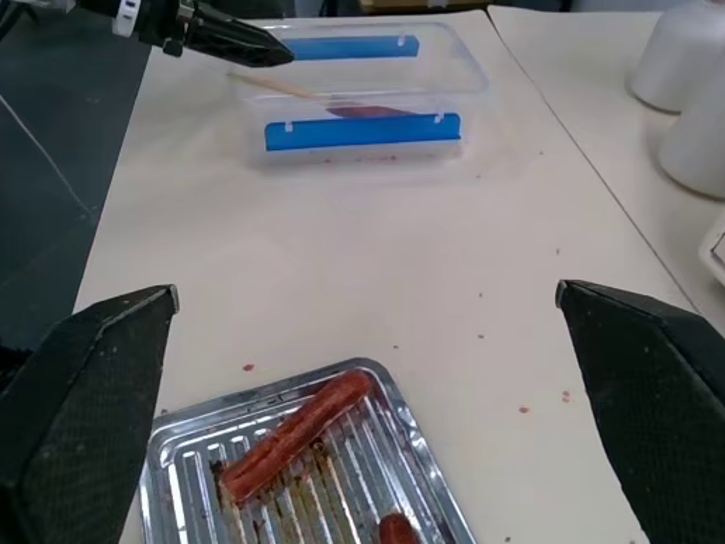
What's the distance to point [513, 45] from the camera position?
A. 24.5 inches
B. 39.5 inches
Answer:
A.
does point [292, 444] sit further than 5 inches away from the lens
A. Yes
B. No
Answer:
A.
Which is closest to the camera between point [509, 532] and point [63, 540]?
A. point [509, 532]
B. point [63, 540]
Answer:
B.
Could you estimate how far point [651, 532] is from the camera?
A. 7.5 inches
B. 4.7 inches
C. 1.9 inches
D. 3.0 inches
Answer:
D.
